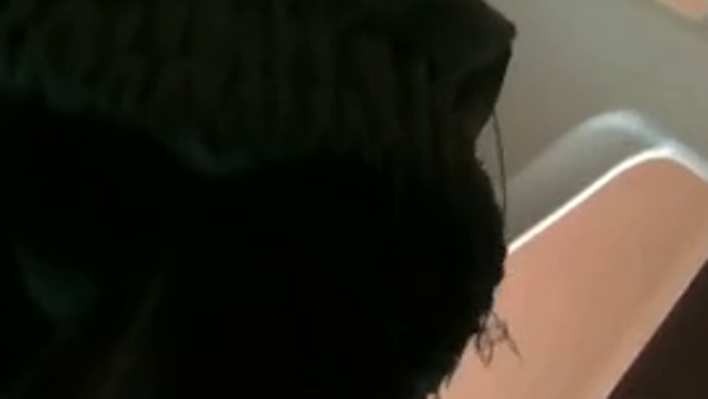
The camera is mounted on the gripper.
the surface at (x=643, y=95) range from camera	21.9cm
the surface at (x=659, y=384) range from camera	62.5cm
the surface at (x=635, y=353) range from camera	65.3cm
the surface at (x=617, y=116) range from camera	21.7cm
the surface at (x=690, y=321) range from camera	62.8cm
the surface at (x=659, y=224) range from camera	61.6cm
